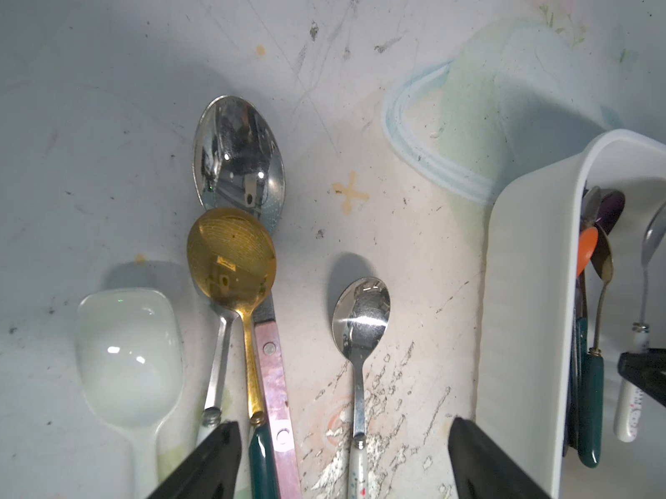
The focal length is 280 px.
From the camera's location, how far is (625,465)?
0.672 feet

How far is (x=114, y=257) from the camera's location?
132mm

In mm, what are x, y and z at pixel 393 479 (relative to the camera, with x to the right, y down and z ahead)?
(41, 144, 179)

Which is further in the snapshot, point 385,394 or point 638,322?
point 638,322

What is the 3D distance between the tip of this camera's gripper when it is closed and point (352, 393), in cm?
8.3

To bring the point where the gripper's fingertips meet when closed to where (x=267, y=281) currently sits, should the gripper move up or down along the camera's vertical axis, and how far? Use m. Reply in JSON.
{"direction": "up", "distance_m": 0.040}

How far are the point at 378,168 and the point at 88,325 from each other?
0.160 meters

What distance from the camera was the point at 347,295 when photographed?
15.2cm

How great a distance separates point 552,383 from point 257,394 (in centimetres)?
15.4

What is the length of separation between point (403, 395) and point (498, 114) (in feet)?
0.668

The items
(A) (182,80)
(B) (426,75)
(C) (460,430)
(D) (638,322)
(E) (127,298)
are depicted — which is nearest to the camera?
(C) (460,430)

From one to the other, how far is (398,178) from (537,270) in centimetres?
9.6

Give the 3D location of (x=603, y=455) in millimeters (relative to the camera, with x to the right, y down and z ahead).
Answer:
(229, 162, 217)

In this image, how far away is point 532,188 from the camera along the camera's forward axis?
16.9 cm

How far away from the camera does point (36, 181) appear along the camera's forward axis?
124 mm

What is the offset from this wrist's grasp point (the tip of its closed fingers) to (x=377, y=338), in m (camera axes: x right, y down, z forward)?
(0.021, -0.006, 0.067)

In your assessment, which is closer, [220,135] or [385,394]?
[220,135]

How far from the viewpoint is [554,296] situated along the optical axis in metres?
0.143

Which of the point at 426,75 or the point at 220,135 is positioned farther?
the point at 426,75

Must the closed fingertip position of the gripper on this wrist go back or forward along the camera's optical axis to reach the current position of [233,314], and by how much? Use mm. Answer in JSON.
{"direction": "forward", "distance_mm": 40}

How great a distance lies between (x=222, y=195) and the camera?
0.131 m

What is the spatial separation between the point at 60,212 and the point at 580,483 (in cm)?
38.1

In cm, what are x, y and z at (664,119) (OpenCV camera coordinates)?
(35.2, -12.9, 28.8)

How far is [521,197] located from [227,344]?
0.190 metres

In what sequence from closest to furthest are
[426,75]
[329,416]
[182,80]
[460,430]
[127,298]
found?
[460,430] < [127,298] < [182,80] < [329,416] < [426,75]

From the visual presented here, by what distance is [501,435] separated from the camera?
6.75 inches

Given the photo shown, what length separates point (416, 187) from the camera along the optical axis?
0.185 metres
